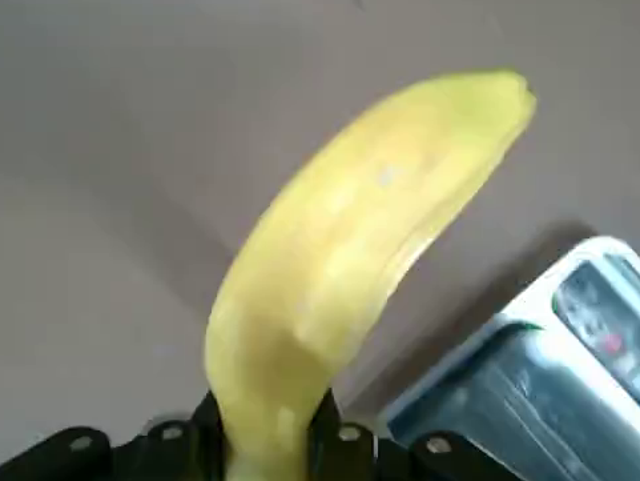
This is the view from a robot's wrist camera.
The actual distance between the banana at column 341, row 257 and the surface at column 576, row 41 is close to 216 millimetres.
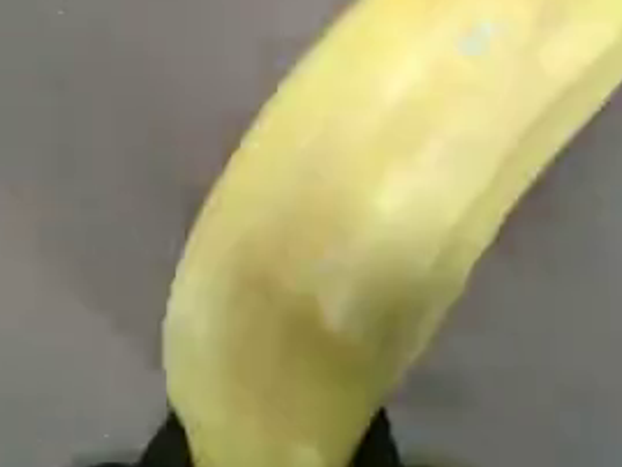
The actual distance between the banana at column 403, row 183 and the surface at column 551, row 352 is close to 140 millimetres.
